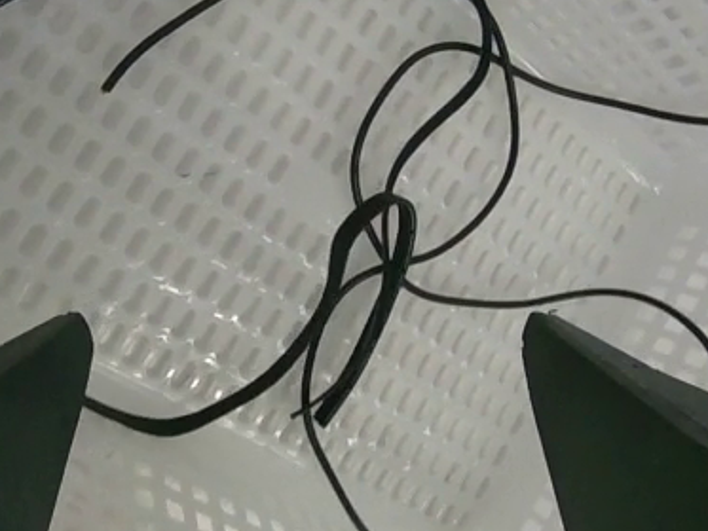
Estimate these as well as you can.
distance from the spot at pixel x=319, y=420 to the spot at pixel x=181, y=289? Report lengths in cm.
7.3 centimetres
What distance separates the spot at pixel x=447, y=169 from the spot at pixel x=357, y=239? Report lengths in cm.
4.8 centimetres
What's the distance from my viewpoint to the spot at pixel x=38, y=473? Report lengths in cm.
12.1 centimetres
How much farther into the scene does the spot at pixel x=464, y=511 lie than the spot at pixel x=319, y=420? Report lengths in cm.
4.4 centimetres
